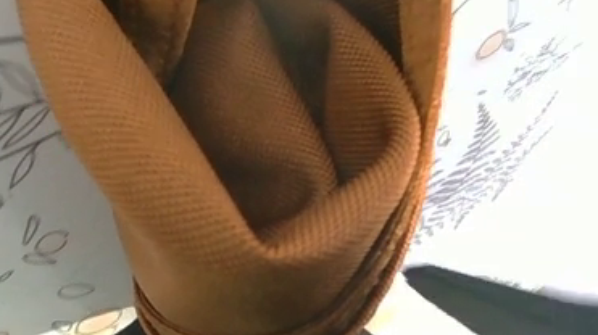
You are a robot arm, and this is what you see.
- end effector tip to the cloth located at (232, 4) distance: 8.4 cm
